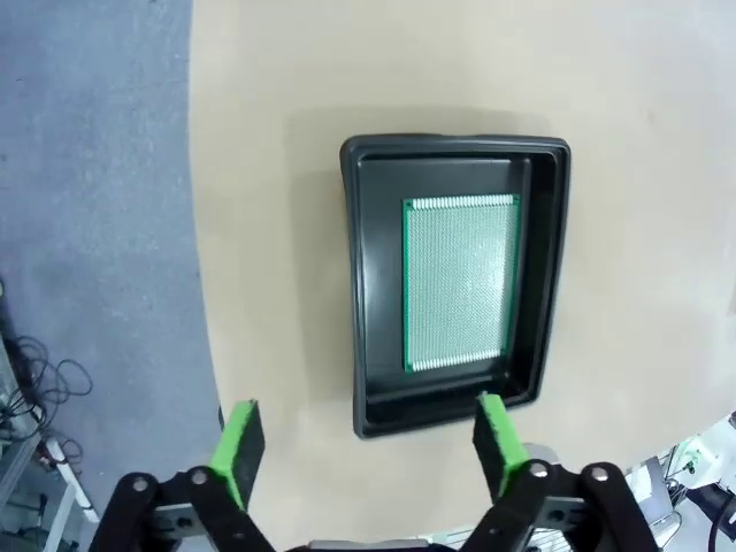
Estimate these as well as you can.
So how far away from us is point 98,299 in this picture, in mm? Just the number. 1045
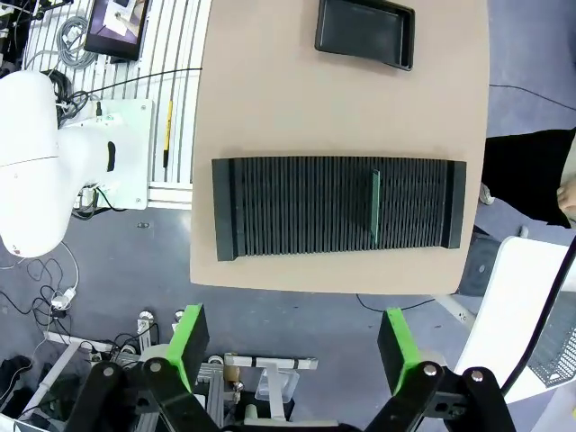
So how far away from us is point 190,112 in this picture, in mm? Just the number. 655
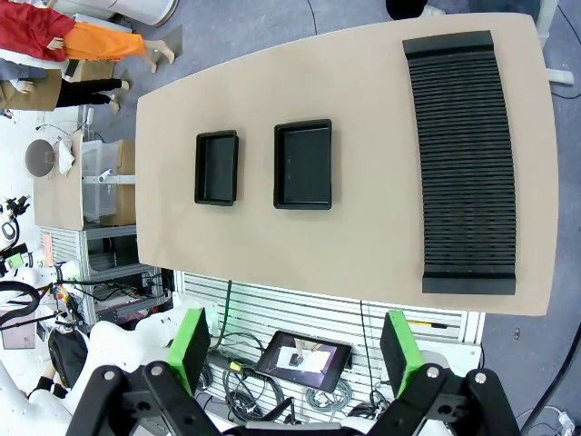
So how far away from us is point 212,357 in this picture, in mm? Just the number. 1064
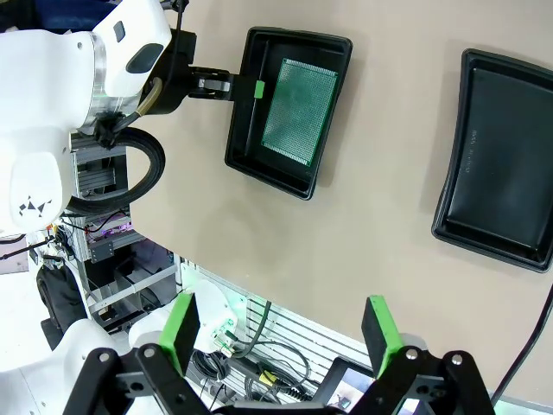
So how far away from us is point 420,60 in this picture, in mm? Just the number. 271
